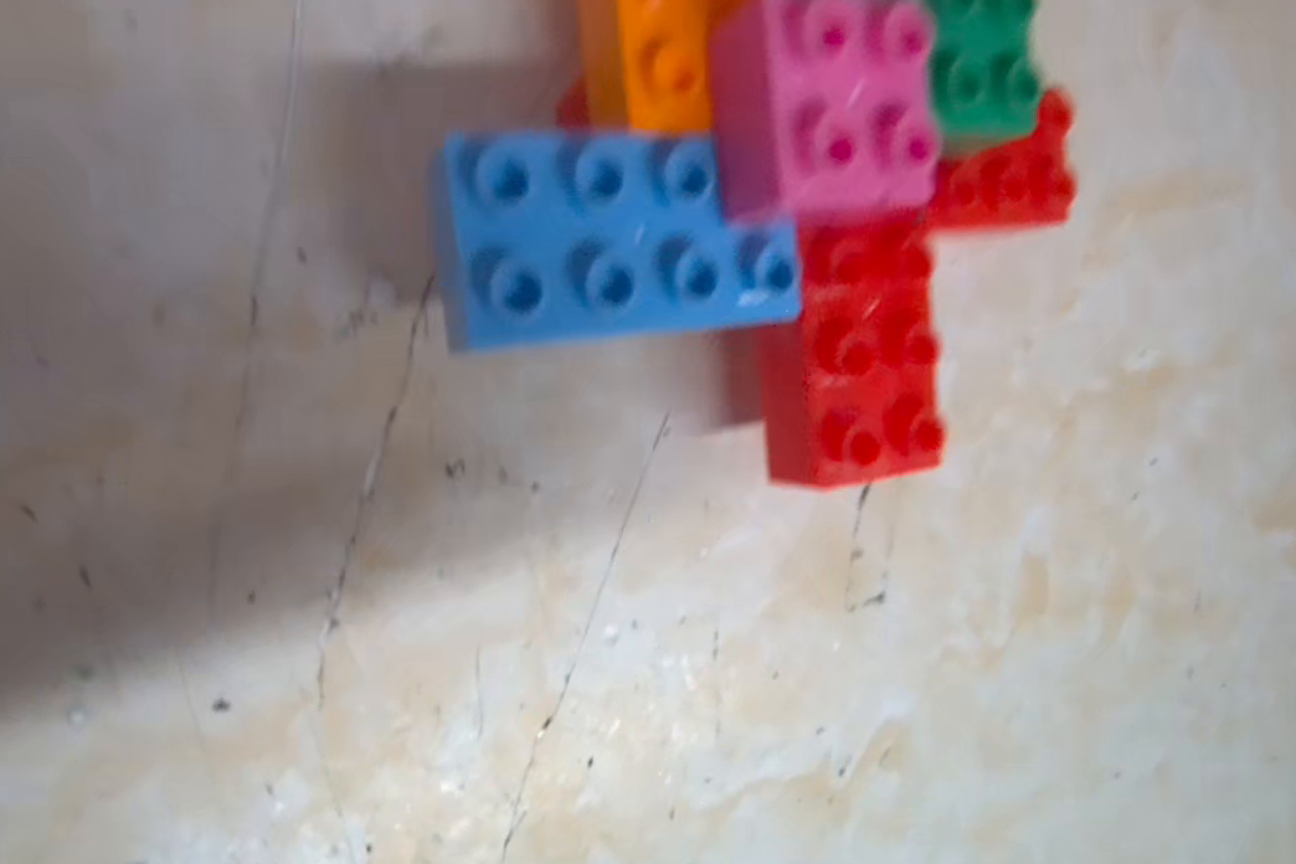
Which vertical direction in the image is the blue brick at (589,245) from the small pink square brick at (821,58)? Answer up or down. down
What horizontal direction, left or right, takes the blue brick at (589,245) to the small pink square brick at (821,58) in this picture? right
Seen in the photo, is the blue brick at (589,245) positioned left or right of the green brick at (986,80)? left
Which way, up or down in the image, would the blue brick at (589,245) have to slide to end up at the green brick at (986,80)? up
